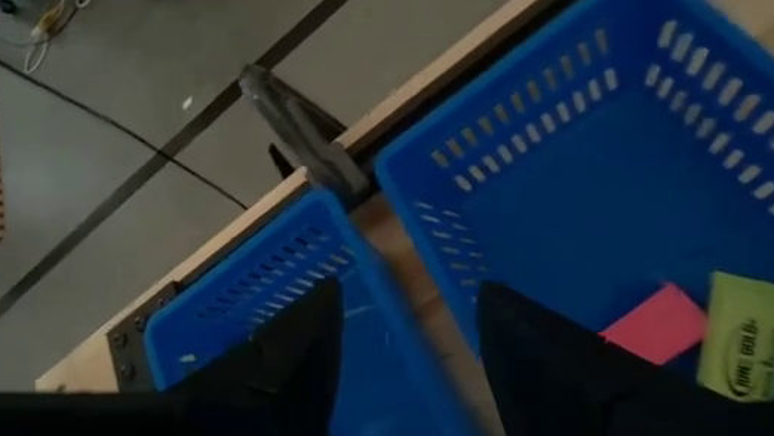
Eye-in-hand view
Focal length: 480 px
- Should someone behind the camera, looking the same way, grab the yellow eraser with their left or right hand if they want to reach across their body? Answer in JSON.
- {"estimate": "left"}
- Would tapping the yellow eraser from the left move it closer to the middle of the image? Answer in JSON.
- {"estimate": "no"}
